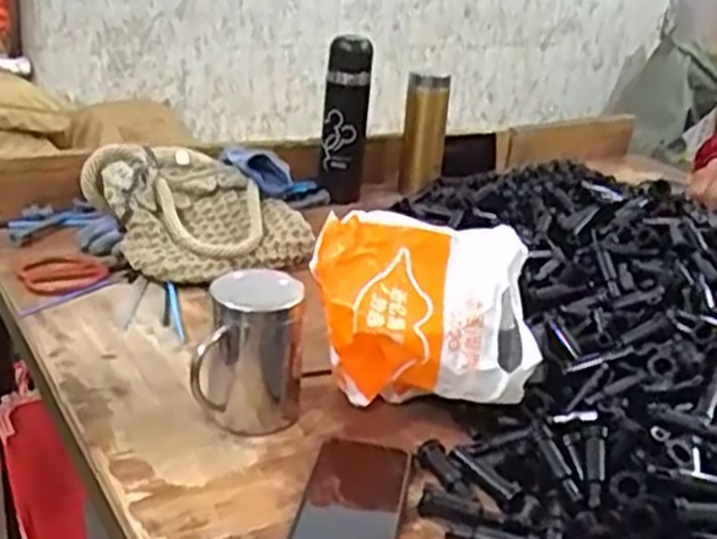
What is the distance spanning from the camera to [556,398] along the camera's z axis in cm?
77.5

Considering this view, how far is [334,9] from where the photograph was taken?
268.3 centimetres

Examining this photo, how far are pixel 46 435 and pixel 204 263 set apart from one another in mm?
362

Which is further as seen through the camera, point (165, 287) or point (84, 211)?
point (84, 211)

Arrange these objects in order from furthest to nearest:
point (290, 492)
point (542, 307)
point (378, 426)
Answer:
point (542, 307), point (378, 426), point (290, 492)

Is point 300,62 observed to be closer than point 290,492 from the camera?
No

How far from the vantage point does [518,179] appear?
1.199 metres

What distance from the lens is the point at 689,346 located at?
797 mm

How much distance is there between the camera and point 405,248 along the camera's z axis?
767 millimetres

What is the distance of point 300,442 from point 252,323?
108mm

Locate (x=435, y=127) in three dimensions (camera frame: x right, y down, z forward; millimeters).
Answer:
(109, -202, 1266)

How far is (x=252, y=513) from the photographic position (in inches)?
25.39

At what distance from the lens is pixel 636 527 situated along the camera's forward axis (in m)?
0.611

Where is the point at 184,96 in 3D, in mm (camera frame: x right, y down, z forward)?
(-520, -519, 2651)

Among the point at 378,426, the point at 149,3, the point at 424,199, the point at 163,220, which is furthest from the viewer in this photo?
the point at 149,3

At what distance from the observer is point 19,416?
3.588ft

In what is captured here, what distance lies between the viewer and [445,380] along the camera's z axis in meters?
0.726

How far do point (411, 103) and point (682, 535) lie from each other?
775mm

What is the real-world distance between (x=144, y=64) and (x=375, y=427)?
2.031 m

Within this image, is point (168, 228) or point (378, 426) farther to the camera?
point (168, 228)

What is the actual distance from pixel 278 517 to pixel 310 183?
26.96 inches

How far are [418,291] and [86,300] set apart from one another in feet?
1.268

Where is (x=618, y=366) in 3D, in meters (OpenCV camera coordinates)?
(0.228, 0.085, 0.787)
